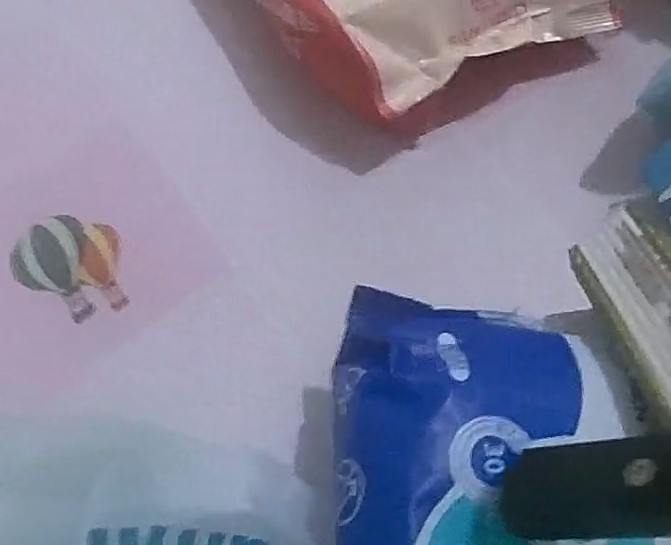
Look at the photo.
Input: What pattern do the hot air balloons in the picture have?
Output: The balloons have stripes running from top to bottom.
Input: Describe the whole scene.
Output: Several packets and other items are spread out on a pale surface, seen from above, and some are cut off by the edges of the photo. Shadows fall beside the items, and the image is a little blurry. A black part, likely the gripper's, reaches in from the right side.
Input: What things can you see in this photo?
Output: There is a blue packet, a red and cream packet, a pink patch with a balloon picture, a pale item with teal markings, a light-coloured object with dark edges, part of something bright blue, and a black gripper part.
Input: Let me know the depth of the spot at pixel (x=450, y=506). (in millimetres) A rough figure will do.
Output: 147 millimeters
